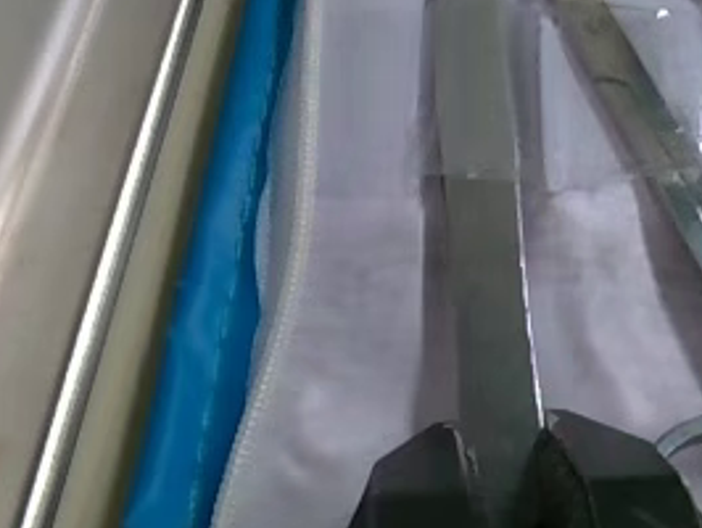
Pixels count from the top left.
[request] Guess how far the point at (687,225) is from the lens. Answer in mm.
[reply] 116
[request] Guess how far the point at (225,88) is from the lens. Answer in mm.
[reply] 132
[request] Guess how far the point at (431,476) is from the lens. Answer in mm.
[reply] 82
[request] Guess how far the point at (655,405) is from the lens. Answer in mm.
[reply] 104
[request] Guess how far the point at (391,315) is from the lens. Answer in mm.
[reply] 110
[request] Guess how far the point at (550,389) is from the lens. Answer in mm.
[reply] 104
